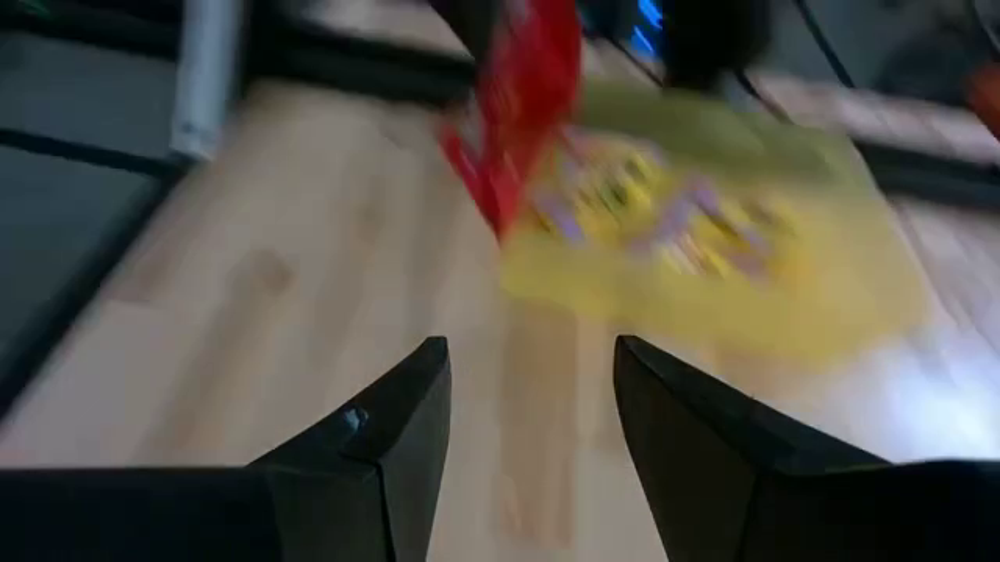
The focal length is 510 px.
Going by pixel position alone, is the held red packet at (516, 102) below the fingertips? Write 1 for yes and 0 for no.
0

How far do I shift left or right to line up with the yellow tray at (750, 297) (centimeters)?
13.6 centimeters to the right

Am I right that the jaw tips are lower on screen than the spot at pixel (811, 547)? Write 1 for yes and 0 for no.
0

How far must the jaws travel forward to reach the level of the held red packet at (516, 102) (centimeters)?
~4.4 centimeters

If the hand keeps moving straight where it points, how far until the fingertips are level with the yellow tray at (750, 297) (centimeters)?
~17.6 centimeters

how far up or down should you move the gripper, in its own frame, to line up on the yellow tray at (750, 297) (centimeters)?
5.8 centimeters down

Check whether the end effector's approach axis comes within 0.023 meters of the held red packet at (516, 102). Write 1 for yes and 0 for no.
0

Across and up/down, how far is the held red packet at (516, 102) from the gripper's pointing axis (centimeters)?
0.6 centimeters to the left, then 5.2 centimeters up

